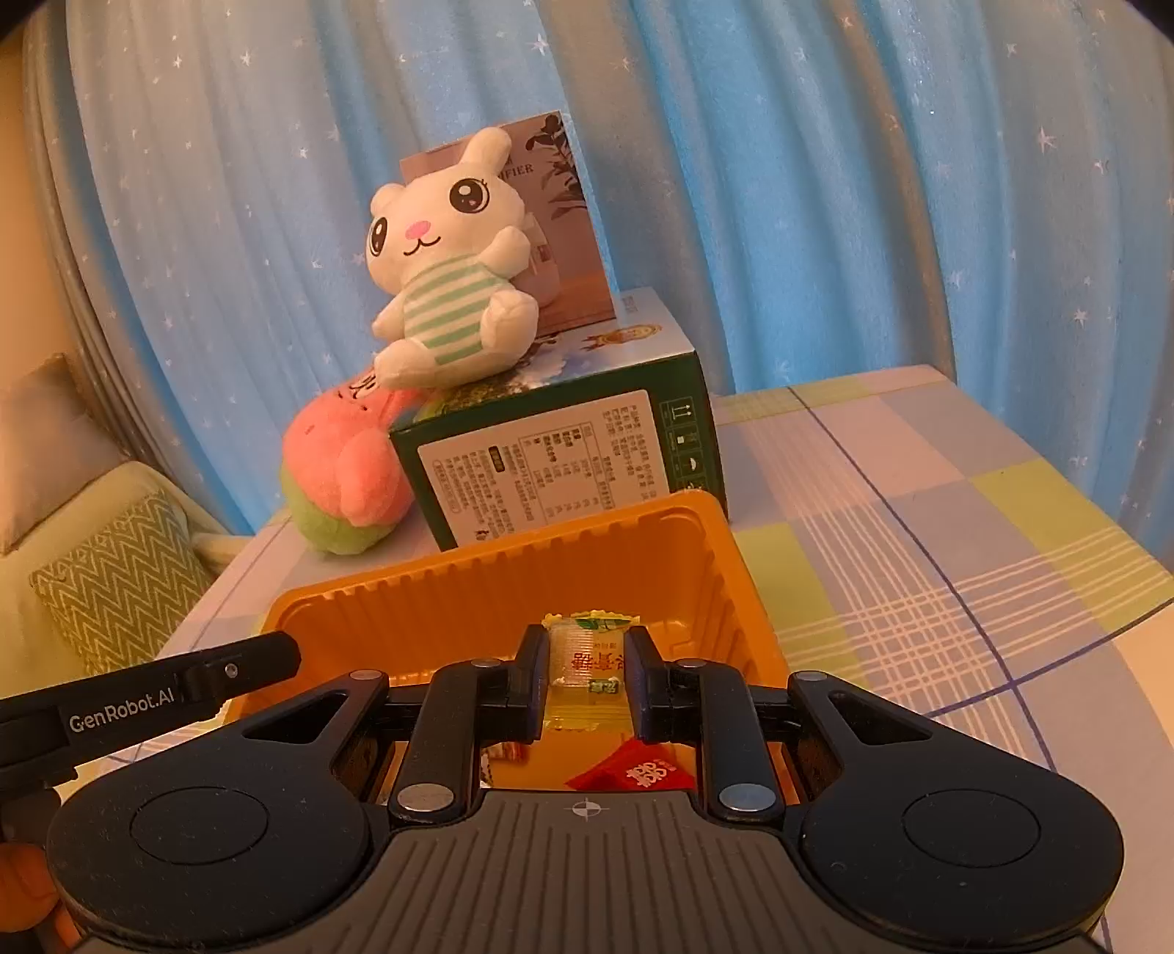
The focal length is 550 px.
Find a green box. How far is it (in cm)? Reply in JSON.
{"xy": [601, 422], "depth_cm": 33.0}
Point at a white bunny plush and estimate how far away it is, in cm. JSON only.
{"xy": [446, 240], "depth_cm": 31.6}
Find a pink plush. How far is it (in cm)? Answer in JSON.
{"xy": [340, 459], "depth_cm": 41.5}
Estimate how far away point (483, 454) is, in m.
0.343
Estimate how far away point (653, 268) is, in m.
0.523
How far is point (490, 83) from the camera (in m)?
0.511
